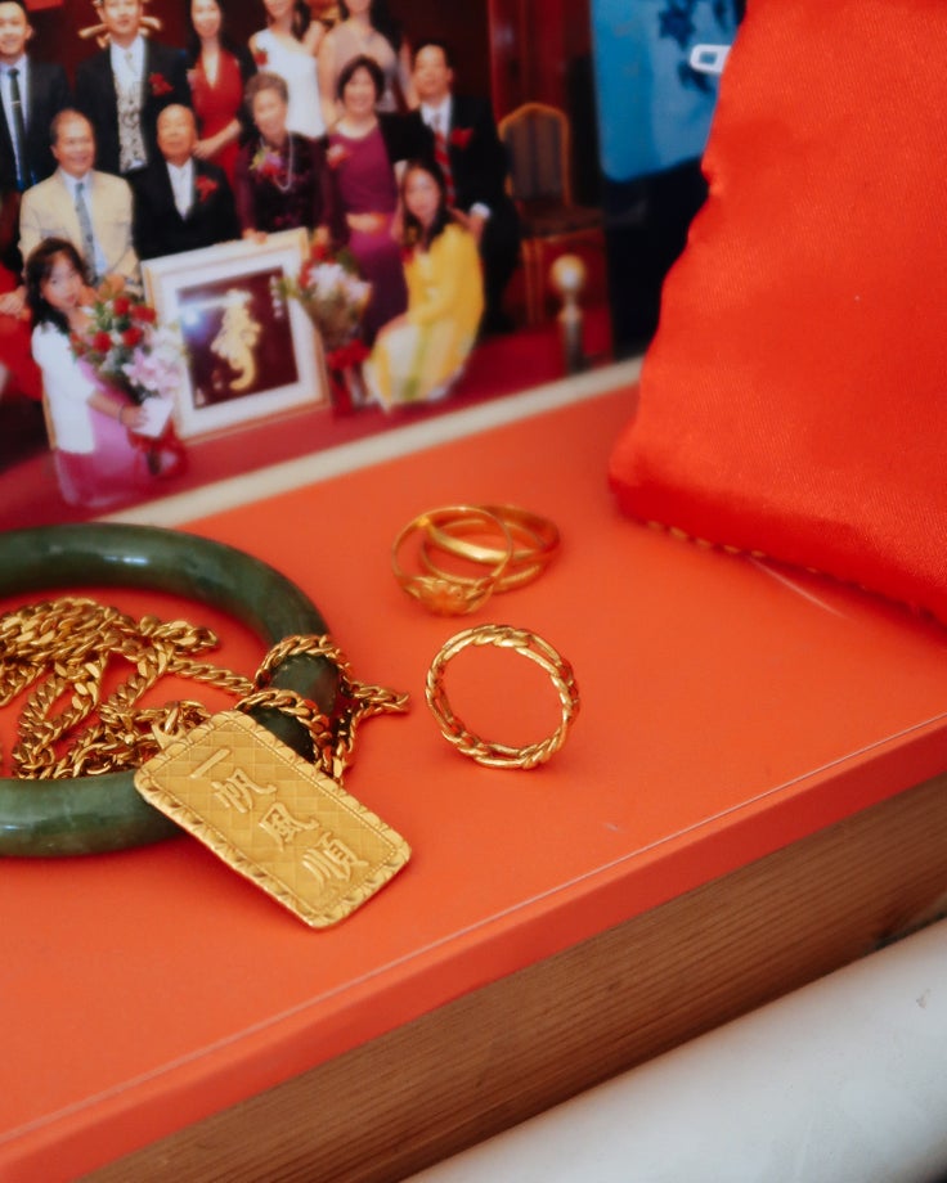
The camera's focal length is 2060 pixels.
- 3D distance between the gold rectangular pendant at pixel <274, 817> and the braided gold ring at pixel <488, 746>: 33 millimetres
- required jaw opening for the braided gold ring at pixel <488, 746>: 21 millimetres
